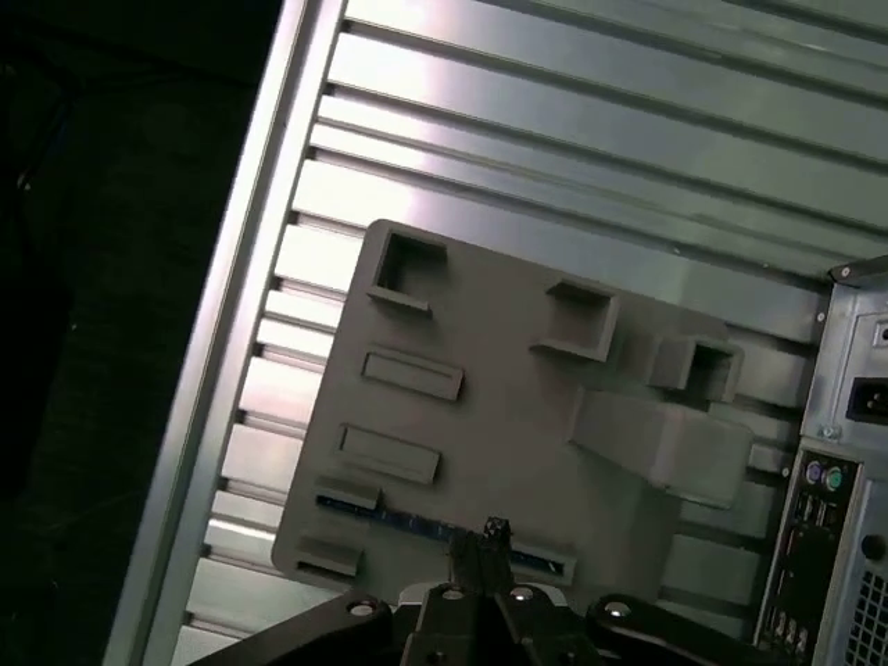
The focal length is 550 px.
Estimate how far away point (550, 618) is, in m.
0.103
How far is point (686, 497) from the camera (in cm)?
17.5
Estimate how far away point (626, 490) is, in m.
0.312
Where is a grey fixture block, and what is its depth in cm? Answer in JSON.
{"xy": [691, 454], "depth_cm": 17.4}
